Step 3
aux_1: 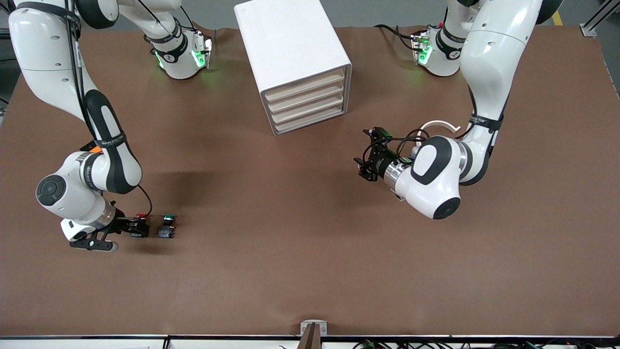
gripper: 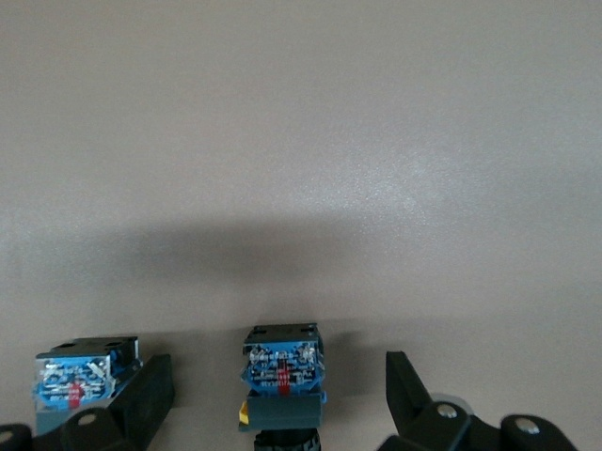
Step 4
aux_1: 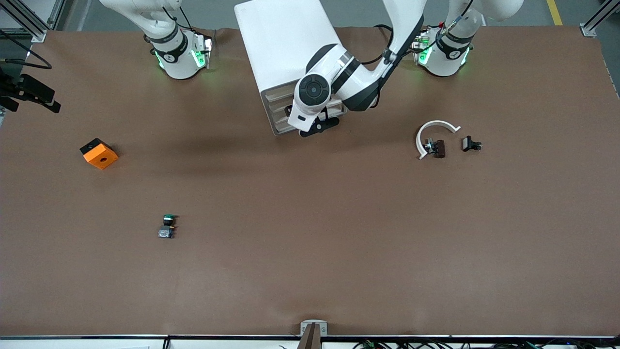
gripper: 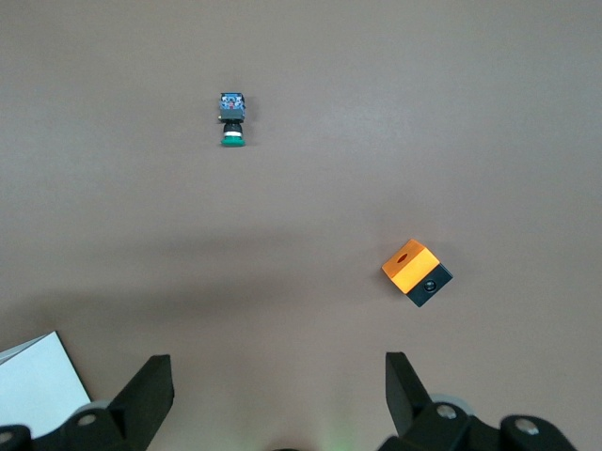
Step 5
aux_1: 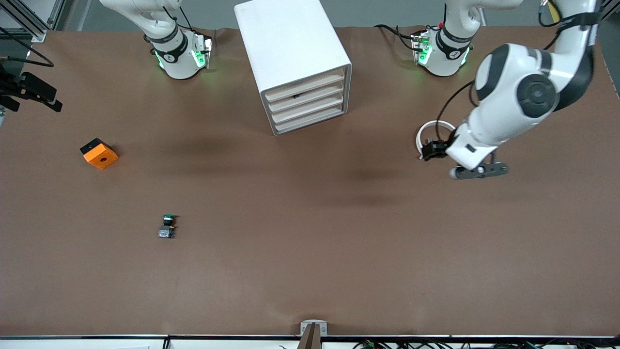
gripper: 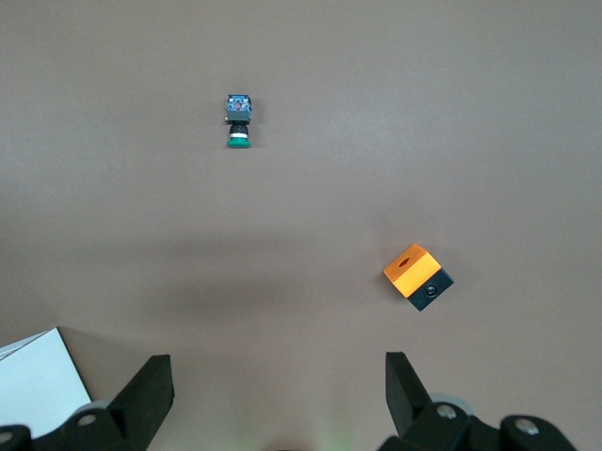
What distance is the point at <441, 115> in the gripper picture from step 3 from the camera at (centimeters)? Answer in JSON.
{"answer_cm": 18}
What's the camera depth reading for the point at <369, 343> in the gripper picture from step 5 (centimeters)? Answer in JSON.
{"answer_cm": 65}
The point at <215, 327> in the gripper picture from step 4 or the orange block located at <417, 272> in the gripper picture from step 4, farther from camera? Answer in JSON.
{"answer": "point at <215, 327> in the gripper picture from step 4"}
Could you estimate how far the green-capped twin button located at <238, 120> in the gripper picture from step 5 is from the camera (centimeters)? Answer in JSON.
{"answer_cm": 57}
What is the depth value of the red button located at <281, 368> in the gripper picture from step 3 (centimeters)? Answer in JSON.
{"answer_cm": 16}
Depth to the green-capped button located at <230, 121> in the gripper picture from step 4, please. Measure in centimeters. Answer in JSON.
{"answer_cm": 57}
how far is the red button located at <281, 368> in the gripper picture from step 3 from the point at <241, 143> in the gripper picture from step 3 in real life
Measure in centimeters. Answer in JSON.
{"answer_cm": 11}
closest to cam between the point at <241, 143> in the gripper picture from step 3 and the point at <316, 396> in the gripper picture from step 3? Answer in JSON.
{"answer": "point at <316, 396> in the gripper picture from step 3"}
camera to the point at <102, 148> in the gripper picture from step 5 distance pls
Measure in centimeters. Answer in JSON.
{"answer_cm": 60}
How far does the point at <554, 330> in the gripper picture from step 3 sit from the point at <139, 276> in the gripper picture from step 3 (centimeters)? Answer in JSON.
{"answer_cm": 21}
